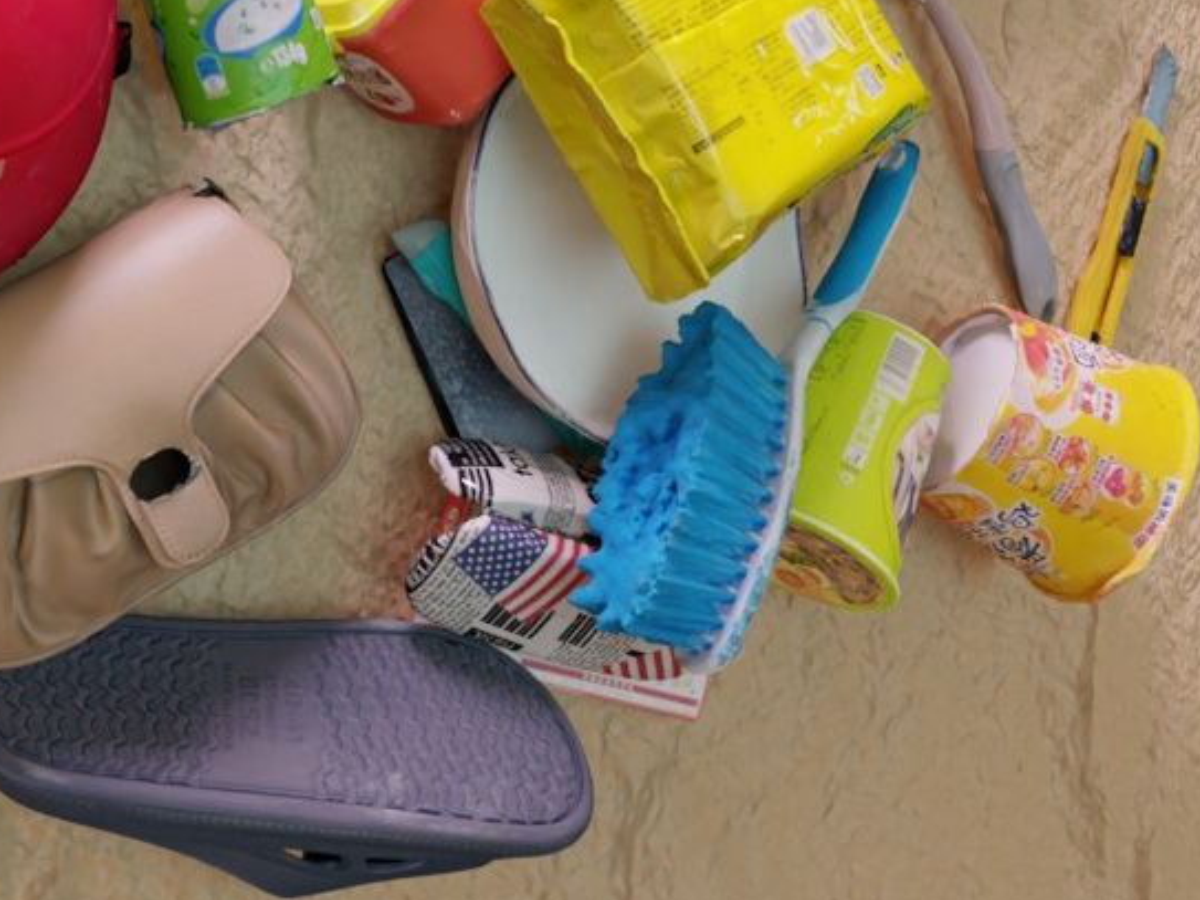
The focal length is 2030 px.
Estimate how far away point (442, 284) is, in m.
0.938
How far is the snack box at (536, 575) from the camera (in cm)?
96.9
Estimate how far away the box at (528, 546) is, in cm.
92.5
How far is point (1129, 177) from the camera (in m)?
1.144
